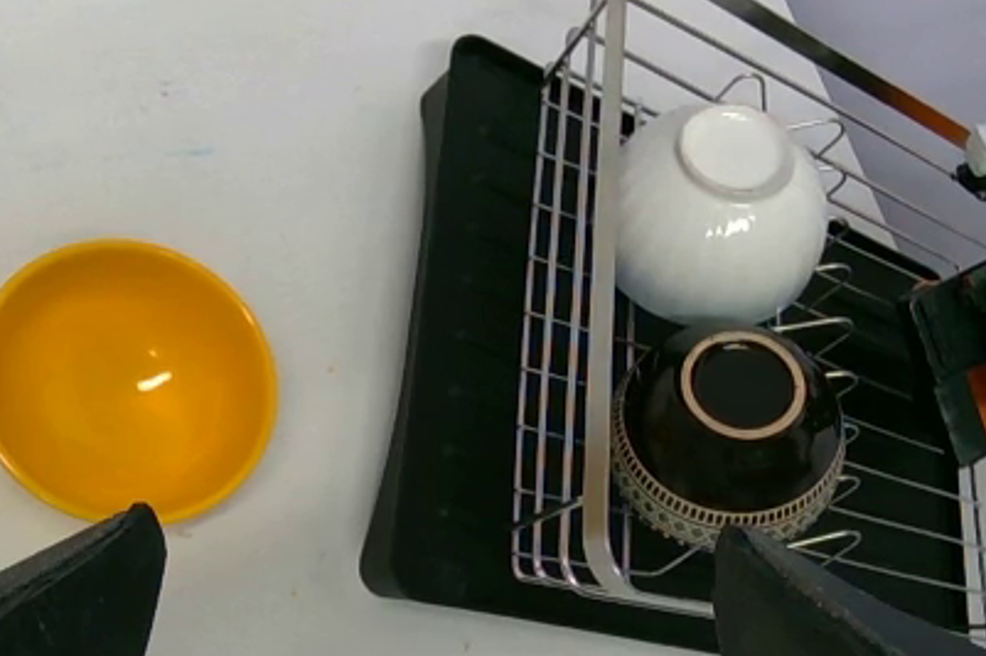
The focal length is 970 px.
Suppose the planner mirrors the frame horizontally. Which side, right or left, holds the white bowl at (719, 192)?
left

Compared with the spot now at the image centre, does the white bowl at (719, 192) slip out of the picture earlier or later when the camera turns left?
earlier

